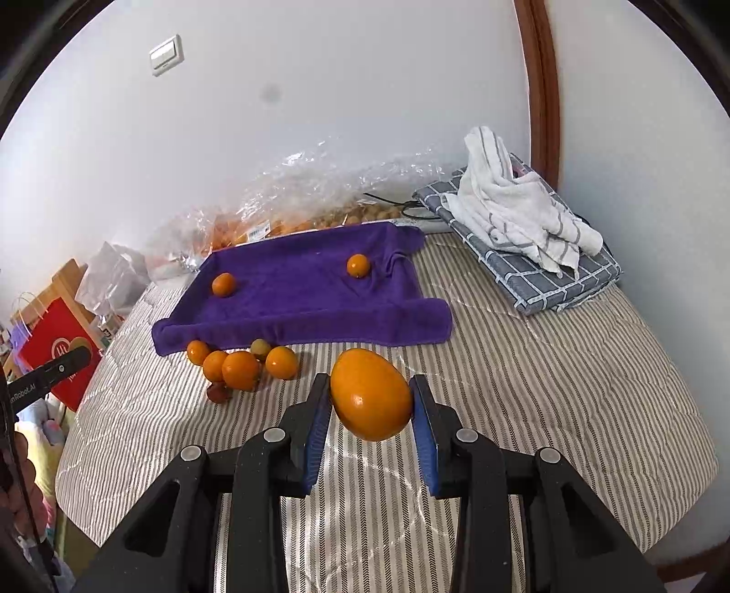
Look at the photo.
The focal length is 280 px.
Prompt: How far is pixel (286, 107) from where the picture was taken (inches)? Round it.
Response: Roughly 17 in.

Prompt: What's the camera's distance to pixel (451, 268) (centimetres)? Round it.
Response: Roughly 38 cm.

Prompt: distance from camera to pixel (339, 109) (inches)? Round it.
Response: Roughly 18 in.

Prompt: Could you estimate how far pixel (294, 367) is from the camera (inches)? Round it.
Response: Roughly 11 in.

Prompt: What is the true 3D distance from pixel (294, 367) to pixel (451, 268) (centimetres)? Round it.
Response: Roughly 25 cm.

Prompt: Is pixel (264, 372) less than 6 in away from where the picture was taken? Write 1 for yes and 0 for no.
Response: 0

